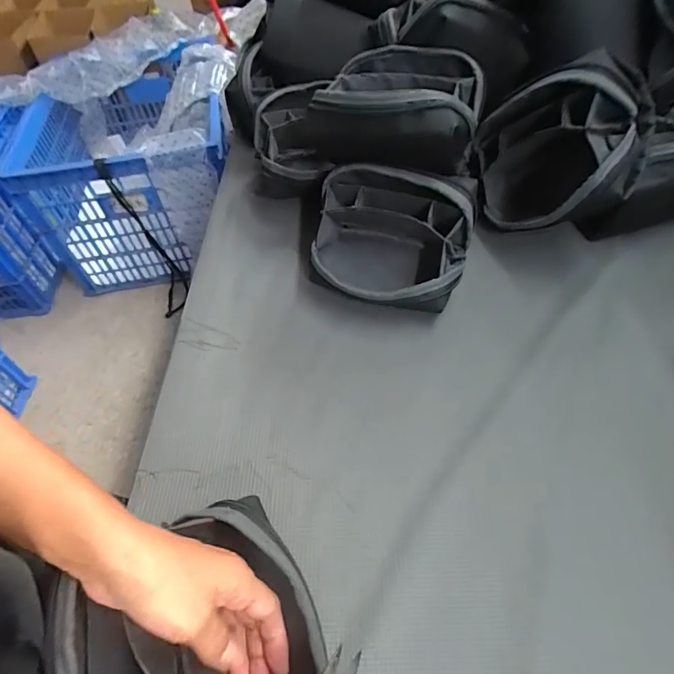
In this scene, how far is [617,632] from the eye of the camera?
0.31 meters

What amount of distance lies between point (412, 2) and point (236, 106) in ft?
1.09

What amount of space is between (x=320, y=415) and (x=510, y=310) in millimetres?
237

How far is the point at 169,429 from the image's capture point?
0.43 metres

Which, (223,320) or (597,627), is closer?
(597,627)

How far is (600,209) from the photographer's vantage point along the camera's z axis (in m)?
0.46

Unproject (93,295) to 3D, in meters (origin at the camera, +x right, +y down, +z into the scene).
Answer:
(-1.011, -0.171, 1.861)

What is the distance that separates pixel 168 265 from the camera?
5.851 feet

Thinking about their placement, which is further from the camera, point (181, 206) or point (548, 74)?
point (181, 206)

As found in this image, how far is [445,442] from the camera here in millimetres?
405

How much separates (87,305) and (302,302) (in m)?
1.65

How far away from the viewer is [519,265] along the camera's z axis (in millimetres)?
527

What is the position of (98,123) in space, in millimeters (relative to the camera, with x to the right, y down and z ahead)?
(-1207, -1080, 2273)

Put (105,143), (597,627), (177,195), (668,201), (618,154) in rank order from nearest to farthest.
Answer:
(597,627) → (618,154) → (668,201) → (177,195) → (105,143)

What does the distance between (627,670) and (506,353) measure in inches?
10.36

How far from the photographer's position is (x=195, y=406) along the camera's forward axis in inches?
17.41

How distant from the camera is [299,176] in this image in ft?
1.86

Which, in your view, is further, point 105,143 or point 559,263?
point 105,143

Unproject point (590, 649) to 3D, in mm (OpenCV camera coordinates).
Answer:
(176, 216, 310)

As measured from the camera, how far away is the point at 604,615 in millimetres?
322

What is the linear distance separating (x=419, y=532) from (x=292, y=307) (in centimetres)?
27.2

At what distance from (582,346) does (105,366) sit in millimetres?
1547

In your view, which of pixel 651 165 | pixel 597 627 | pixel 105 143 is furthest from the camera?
pixel 105 143
